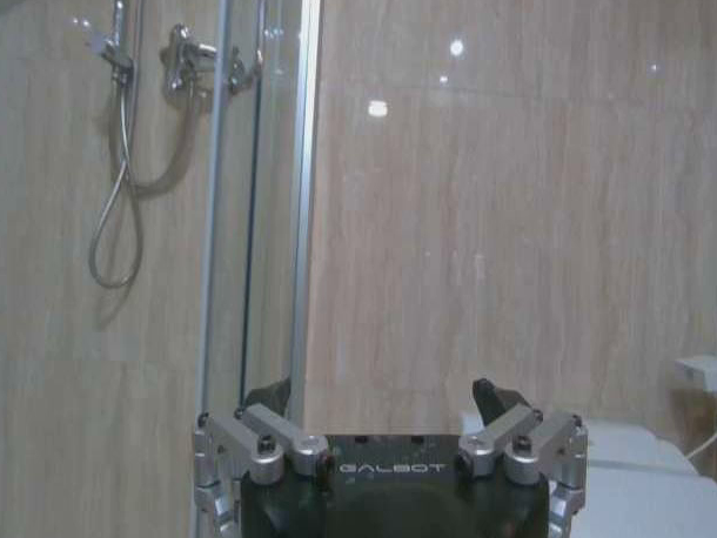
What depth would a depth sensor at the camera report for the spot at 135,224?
~97.5 cm
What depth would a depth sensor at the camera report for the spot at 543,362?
~94.4 cm
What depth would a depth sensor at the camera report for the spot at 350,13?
~101.8 cm
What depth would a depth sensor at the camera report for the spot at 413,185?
~97.2 cm
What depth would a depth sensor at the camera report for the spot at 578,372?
~93.8 cm
